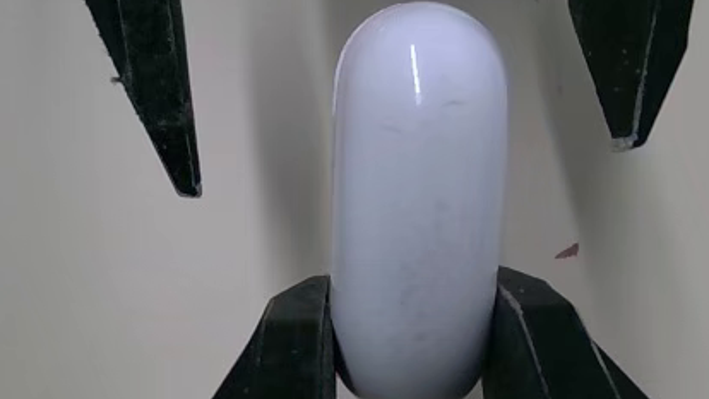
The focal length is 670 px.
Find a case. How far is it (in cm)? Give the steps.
Location: (418, 196)
Opposite edges: (333, 208), (503, 210)
Size in pixels = sqrt((503 - 333)**2 + (210 - 208)**2) = 170 px
True size ~ 2.0 cm
Depth = focal length * true size / size in pixels = 670 * 2.0 / 170 = 7.9 cm
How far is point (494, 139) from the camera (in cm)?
7.6
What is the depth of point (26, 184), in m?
0.181
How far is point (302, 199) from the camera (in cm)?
17.9
